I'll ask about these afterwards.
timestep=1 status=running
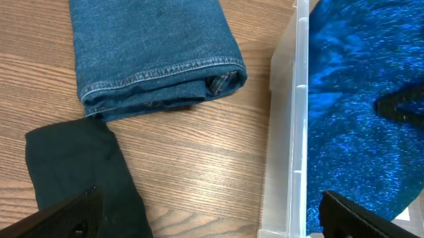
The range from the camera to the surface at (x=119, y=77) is 0.259 m.
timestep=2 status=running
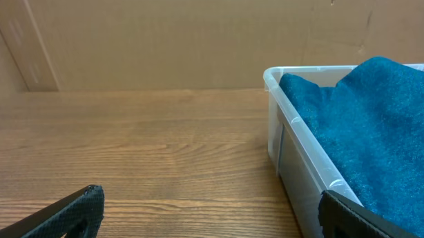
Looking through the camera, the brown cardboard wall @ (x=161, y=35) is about 0.555 m away.
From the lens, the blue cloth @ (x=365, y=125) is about 0.238 m away.
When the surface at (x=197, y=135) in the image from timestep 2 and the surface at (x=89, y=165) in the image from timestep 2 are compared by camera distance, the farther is the surface at (x=197, y=135) in the image from timestep 2.
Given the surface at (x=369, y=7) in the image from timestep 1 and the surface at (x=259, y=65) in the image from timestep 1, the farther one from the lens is the surface at (x=259, y=65) in the image from timestep 1.
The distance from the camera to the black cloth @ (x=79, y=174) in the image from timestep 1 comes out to 0.252 m.
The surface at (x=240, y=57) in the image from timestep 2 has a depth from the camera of 0.581 m.
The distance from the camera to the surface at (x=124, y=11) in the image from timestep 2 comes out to 0.528 m.
